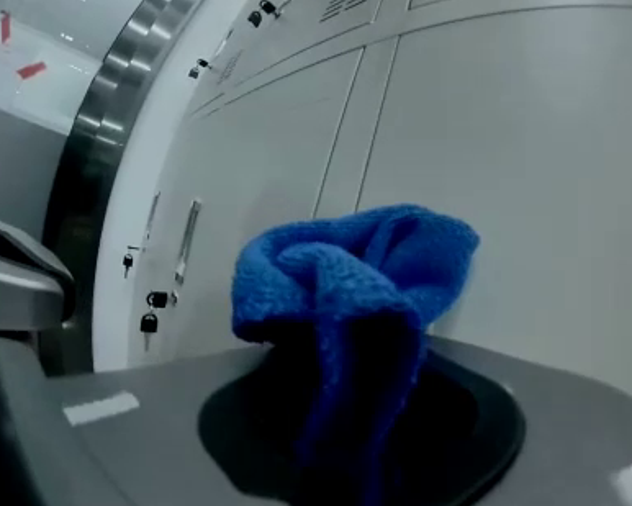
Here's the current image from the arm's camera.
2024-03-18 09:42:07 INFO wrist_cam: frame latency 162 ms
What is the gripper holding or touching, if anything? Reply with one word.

Cloth

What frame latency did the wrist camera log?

162 ms

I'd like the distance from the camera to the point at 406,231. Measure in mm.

about 93mm

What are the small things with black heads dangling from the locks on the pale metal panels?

Keys

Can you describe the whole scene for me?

A bunched-up blue cloth stands out in the foreground, above a dark rounded pad on a grey surface. Behind it is a pale grey metal cabinet with handles and keys hanging from its locks. At the left there is a shiny metallic strip and a glossy area with small red marks.

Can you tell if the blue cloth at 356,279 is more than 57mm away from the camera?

yes

